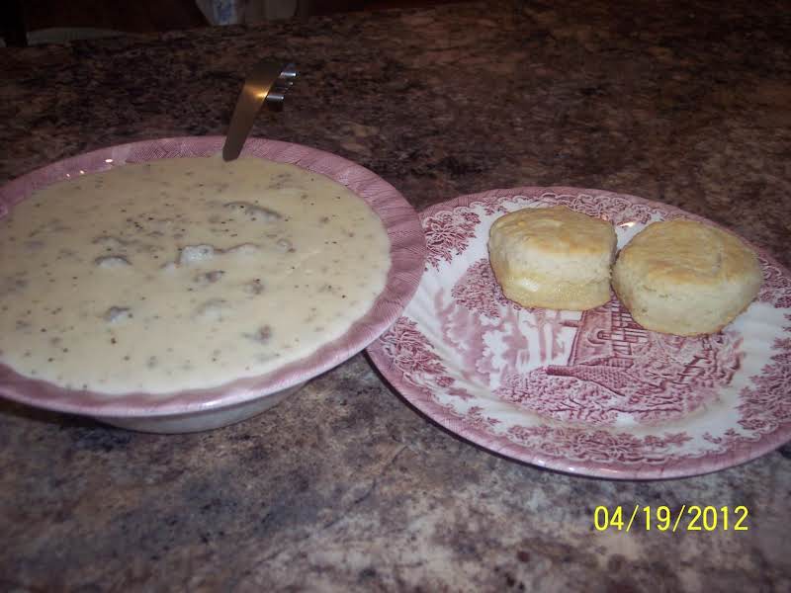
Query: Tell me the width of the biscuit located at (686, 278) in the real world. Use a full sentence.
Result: Measured across, the biscuit located at (686, 278) comes to 7.1 cm.
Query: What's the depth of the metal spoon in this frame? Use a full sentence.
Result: The range from the camera to the metal spoon is 56.2 cm.
